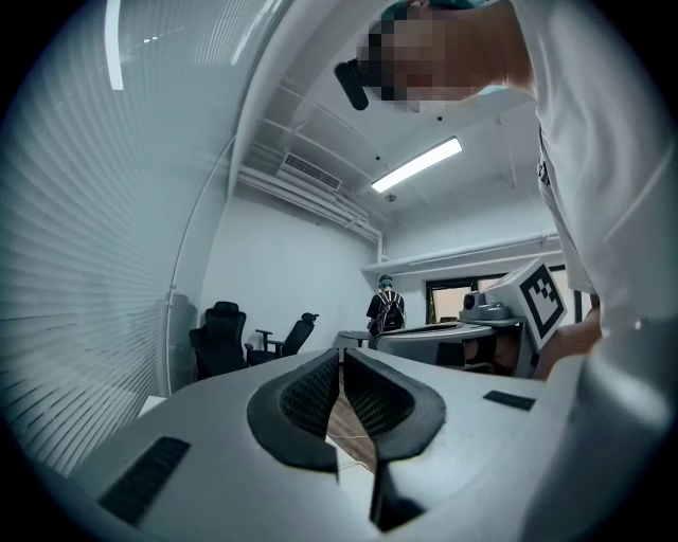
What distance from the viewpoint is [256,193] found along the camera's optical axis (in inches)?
90.40

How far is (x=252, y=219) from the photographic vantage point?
7.267 feet

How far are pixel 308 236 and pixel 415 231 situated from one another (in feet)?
7.030

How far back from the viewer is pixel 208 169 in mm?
754

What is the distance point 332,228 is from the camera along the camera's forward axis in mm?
3159

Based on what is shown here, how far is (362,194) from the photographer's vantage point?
9.786 ft

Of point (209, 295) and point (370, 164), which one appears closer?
point (209, 295)

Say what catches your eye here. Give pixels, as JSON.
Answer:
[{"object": "standing person", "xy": [387, 307]}]

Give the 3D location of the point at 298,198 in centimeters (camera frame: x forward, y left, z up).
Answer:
(234.6, 67.5, 113.6)

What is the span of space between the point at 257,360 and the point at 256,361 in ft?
0.107

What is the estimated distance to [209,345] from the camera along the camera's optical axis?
94.1 centimetres

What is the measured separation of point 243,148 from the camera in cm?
136.9

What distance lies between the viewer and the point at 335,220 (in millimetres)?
2900

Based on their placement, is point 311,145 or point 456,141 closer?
point 456,141

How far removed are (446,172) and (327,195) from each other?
2.023 metres

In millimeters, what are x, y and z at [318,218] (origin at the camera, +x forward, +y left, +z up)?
(2987, 438, 1003)

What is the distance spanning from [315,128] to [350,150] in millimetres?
633
